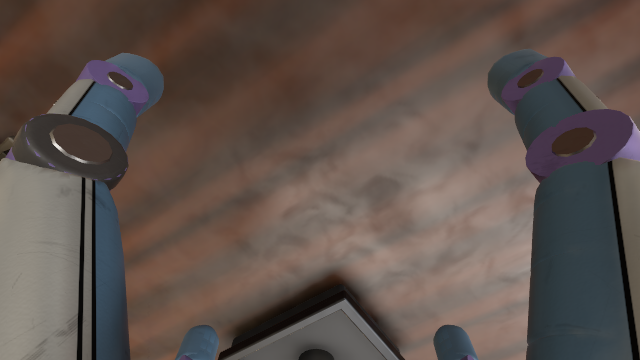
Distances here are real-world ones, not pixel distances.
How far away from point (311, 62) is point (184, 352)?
183mm

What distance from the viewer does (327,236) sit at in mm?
246

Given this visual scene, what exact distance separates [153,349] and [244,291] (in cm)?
11.9

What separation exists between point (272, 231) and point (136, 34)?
6.06 inches

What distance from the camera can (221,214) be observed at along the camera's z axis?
23.9cm

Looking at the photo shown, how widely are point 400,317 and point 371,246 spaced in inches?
3.23

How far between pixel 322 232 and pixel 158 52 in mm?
161

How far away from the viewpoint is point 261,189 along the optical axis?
0.753 ft

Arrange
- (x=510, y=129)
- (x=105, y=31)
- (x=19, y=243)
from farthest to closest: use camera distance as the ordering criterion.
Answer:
(x=510, y=129)
(x=105, y=31)
(x=19, y=243)

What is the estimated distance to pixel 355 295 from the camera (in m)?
0.271

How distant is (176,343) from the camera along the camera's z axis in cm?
30.0

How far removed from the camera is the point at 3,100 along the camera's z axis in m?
0.204

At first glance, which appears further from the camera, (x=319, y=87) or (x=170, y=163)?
(x=170, y=163)

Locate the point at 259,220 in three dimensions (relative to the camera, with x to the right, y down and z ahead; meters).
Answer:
(-0.045, 0.030, 0.241)

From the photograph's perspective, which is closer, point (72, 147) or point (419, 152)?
point (72, 147)

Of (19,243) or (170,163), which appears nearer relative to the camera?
(19,243)

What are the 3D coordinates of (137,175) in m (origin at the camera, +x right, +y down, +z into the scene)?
(-0.128, -0.003, 0.226)

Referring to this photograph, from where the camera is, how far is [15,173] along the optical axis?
2.55 inches

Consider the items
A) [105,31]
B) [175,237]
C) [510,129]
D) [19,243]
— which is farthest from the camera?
[175,237]

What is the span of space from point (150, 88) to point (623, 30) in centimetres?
25.0

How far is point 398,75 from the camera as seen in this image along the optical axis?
195 mm

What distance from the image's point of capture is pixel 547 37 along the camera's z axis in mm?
185

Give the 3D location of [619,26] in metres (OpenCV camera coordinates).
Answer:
(0.170, -0.087, 0.182)
